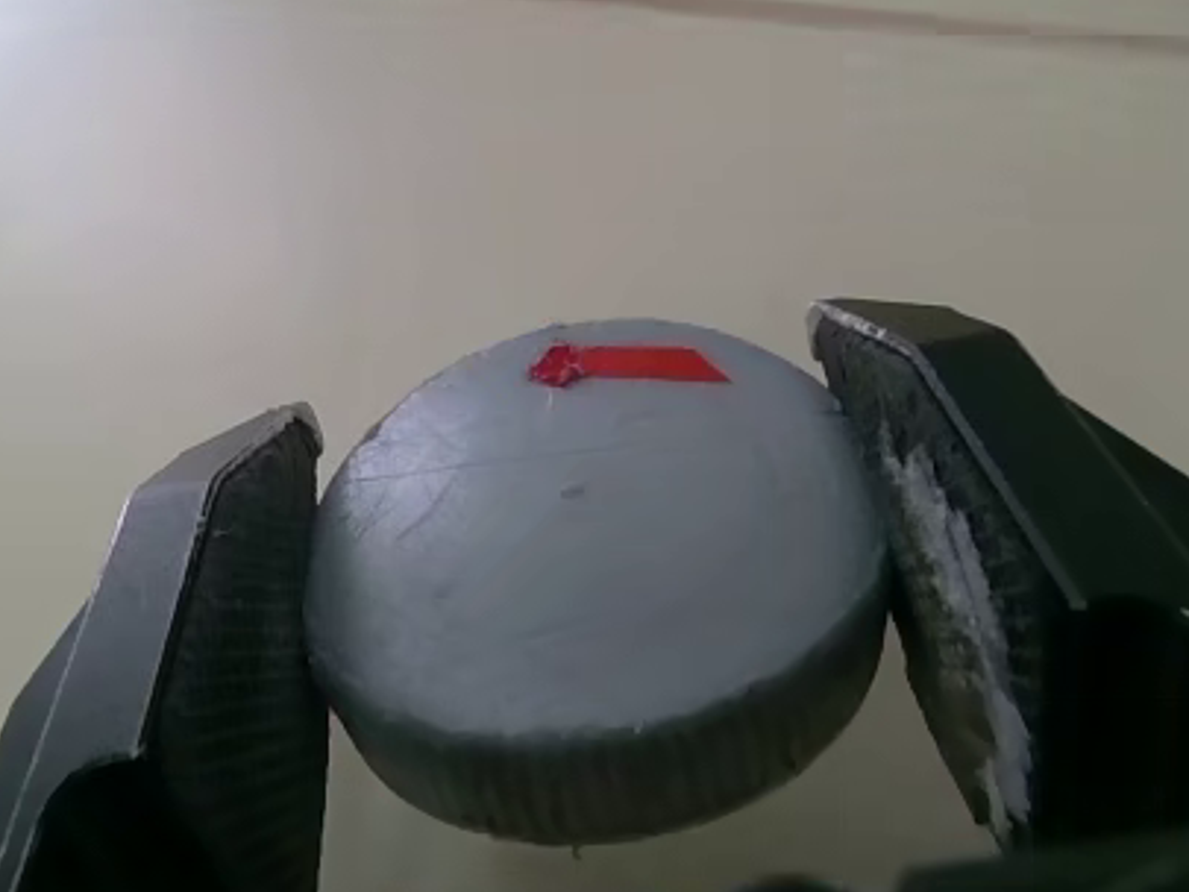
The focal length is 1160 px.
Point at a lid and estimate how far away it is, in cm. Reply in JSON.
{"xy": [591, 573], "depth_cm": 8.2}
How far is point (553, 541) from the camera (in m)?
0.09
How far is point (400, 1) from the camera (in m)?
0.25
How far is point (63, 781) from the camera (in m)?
0.06
